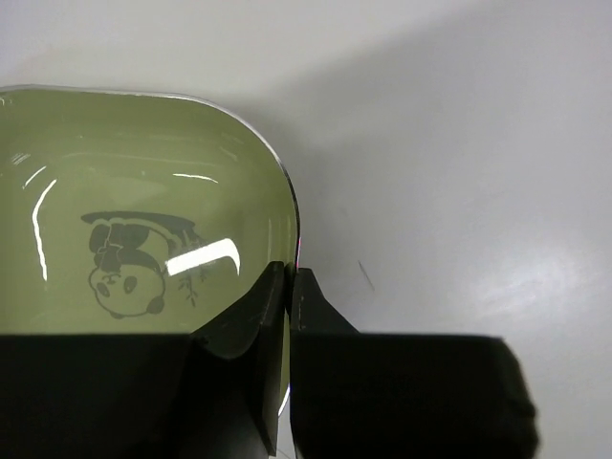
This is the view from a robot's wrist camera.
Q: Work out how far the spot at pixel (375, 58) is from the camera's viewpoint. (in mm)
A: ~165 mm
Q: Guess how far the spot at pixel (185, 33) is from the lens. (in mm)
A: ~159 mm
Q: Compute the depth of the spot at pixel (115, 91) in camera coordinates. (in mm)
A: ~156 mm
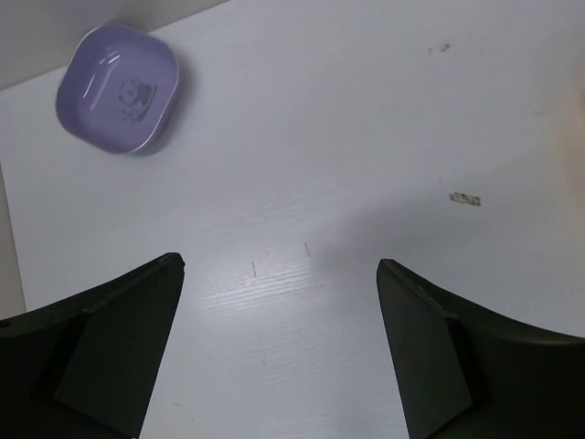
Q: Work out how far the spot at pixel (180, 236) is from the camera's viewpoint. (in mm)
A: ~422 mm
Q: Guess how far the spot at pixel (498, 40) is from the lens. (in mm)
A: ~378 mm
Q: Compute the depth of the spot at pixel (443, 136) in camera coordinates. (in mm)
A: ~380 mm
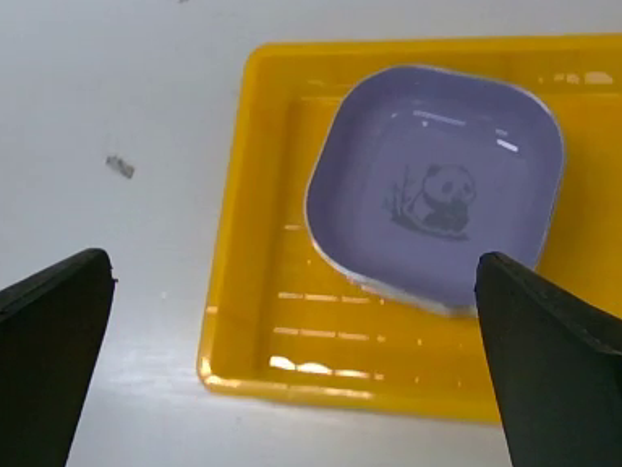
Q: Work out how far the spot at pixel (613, 83) is from the camera's viewpoint. (in mm)
A: ~433 mm
Q: Guess how far the spot at pixel (287, 461) is from the lens. (in mm)
A: ~434 mm
Q: Compute the depth of the spot at pixel (413, 219) in camera coordinates. (in mm)
A: ~416 mm
